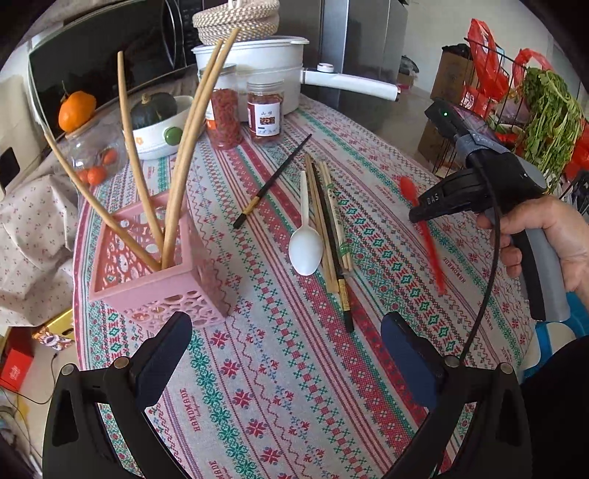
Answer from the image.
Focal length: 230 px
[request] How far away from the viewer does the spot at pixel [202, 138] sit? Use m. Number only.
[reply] 0.384
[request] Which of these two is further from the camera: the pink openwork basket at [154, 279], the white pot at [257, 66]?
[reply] white pot
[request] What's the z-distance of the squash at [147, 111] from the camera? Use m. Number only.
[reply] 0.281
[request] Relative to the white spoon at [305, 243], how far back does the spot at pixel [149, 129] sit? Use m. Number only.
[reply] 0.054
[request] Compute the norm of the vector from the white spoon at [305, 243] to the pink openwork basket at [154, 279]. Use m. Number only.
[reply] 0.150
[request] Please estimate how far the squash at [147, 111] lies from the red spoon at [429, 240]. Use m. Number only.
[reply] 0.480
